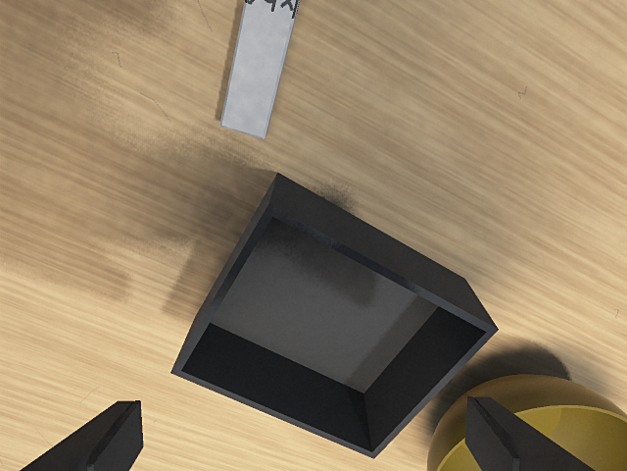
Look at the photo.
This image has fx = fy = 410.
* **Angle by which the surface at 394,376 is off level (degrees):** 90
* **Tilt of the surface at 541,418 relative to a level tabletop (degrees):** 0
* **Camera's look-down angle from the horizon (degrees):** 65
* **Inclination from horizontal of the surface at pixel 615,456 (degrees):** 70
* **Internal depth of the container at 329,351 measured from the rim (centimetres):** 3.1
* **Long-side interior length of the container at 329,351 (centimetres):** 8.2
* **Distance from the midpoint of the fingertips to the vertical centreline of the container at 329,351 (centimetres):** 0.8
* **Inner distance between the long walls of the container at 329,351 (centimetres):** 6.9
